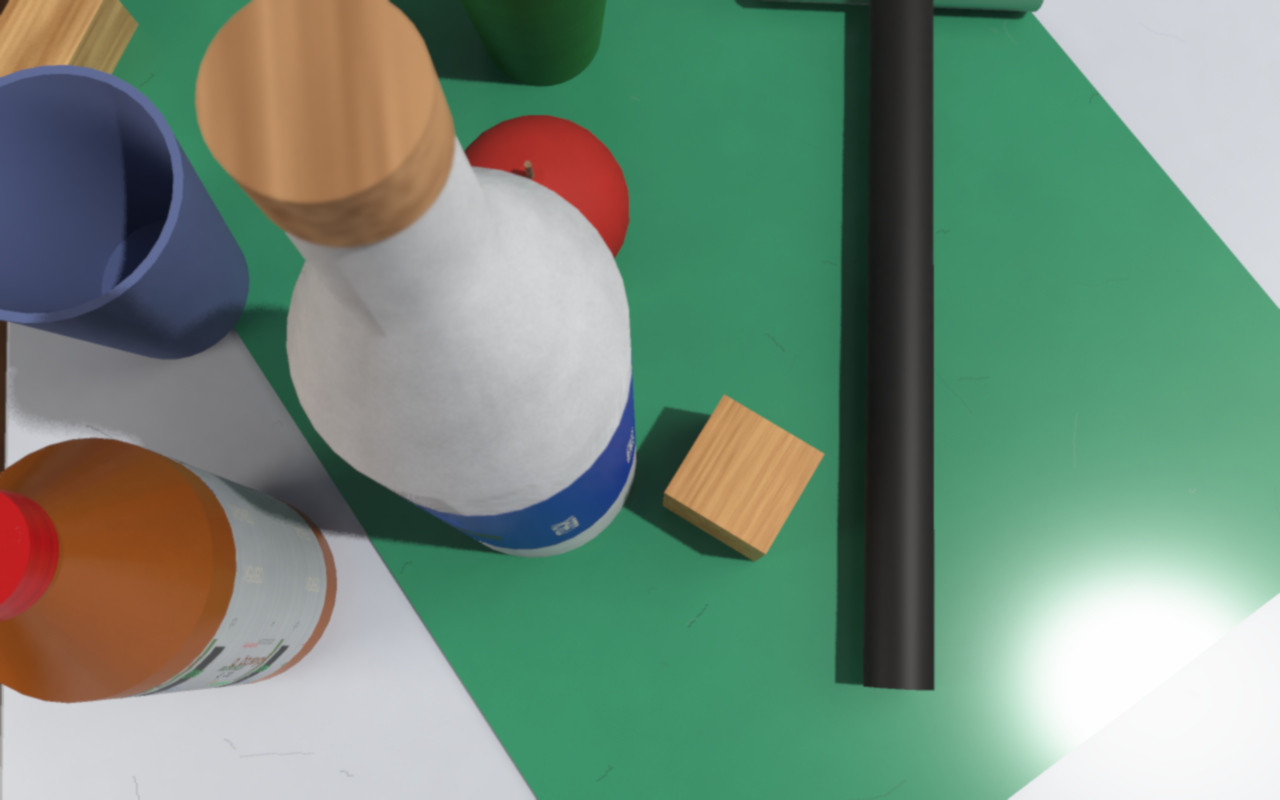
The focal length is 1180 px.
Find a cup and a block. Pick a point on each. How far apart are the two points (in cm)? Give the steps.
Cup: pixel (108, 220), depth ≈ 44.3 cm
Block: pixel (741, 479), depth ≈ 40.0 cm
Offset across the image ≈ 25.3 cm
Depth offset = 44.3 - 40.0 = 4.3 cm
Straight-line distance = √(offset across the image² + depth offset²) = √(25.3² + 4.3²) = 25.7 cm
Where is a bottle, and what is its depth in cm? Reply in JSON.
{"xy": [426, 280], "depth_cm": 18.3}
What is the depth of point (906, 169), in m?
0.438
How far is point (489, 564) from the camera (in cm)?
43.5
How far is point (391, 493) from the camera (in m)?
0.440
